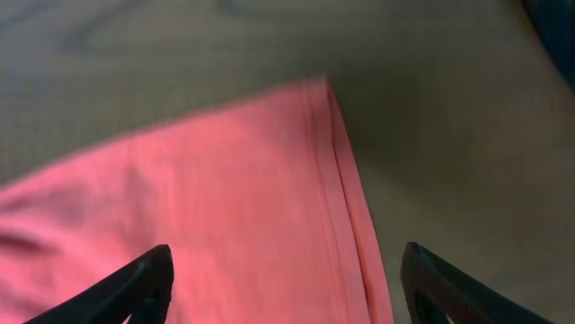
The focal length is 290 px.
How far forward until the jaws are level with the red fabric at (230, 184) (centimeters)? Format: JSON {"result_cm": 11.4}
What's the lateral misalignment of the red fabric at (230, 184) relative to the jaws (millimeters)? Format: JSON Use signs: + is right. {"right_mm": -40}
